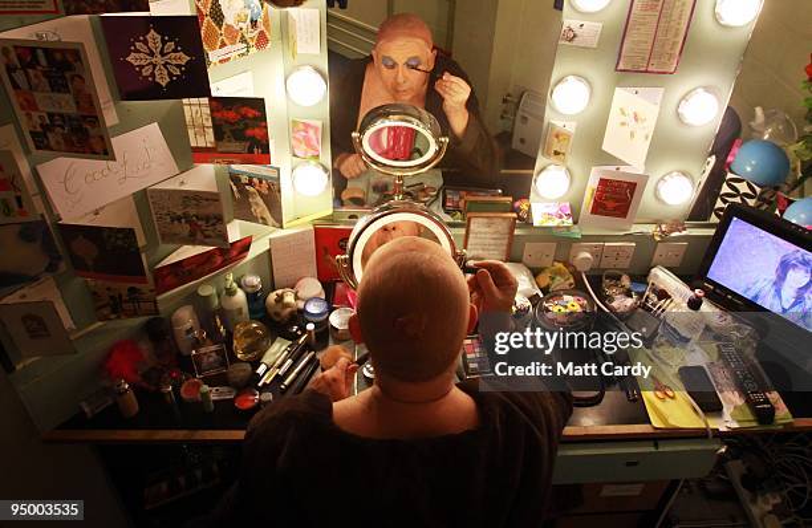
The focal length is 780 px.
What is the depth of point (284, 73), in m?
1.352
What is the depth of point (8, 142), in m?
1.091
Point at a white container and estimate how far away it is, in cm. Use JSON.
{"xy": [234, 304], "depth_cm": 141.1}
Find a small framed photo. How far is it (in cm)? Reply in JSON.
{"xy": [490, 235], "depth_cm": 149.9}
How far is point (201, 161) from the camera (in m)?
1.289
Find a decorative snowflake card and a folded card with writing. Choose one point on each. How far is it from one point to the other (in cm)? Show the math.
Decorative snowflake card: at (157, 57), depth ~ 115.3 cm
Folded card with writing: at (109, 175), depth ~ 119.1 cm
Offset in the image plane ~ 18.9 cm
Depth offset = 119.1 - 115.3 = 3.8 cm
Distance = sqrt(offset in the image plane**2 + depth offset**2) = sqrt(18.9**2 + 3.8**2) = 19.3 cm
